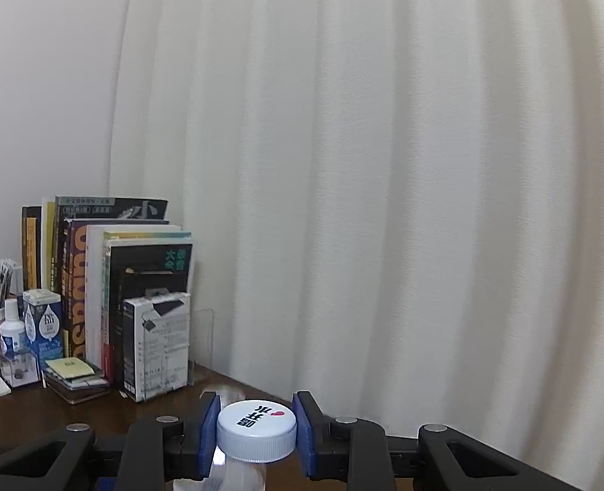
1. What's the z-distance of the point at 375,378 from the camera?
About 58.5 centimetres
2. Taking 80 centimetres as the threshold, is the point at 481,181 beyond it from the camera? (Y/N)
N
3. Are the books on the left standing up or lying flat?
The books are standing upright.
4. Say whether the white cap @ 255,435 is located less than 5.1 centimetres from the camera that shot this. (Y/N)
N
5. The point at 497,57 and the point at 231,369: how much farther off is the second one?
About 20.8 centimetres
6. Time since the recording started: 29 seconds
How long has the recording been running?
The recording has been running for 29 seconds.
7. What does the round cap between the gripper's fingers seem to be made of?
It seems to be made of plastic.
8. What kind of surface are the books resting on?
A dark brown desk or tabletop
